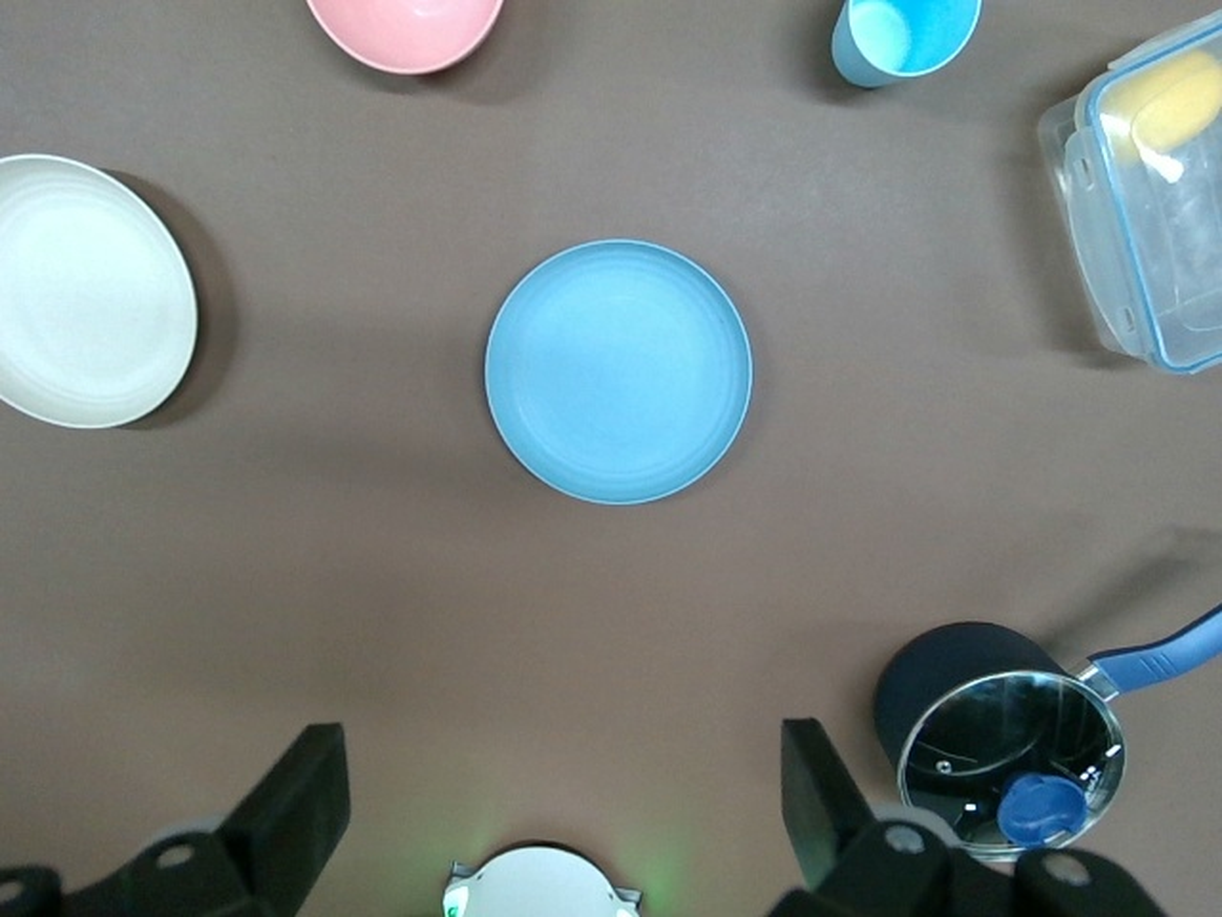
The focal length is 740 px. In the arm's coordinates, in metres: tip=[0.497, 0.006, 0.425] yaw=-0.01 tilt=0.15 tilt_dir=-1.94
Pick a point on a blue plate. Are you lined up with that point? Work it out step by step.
Blue plate: pixel (617, 373)
Spot straight below the gripper: (625, 397)
Error right in the picture ≈ -0.006 m
Error up in the picture ≈ 0.018 m
Picture right, in the arm's axes = (cos(yaw), sin(yaw)) = (cos(-0.01), sin(-0.01)) = (1.000, -0.010)
Picture up, in the arm's axes = (-sin(yaw), cos(yaw)) = (0.010, 1.000)
Move = error right · picture right + error up · picture up = -0.006 · (1.000, -0.010) + 0.018 · (0.010, 1.000) = (-0.006, 0.018) m
Target = tip + move = (0.497, 0.006) + (-0.006, 0.018) = (0.491, 0.024) m
Distance to move = √((-0.006)² + 0.018²) = 0.019 m
Lined up (within 0.02 m)? 0.019 < 0.02, so yes
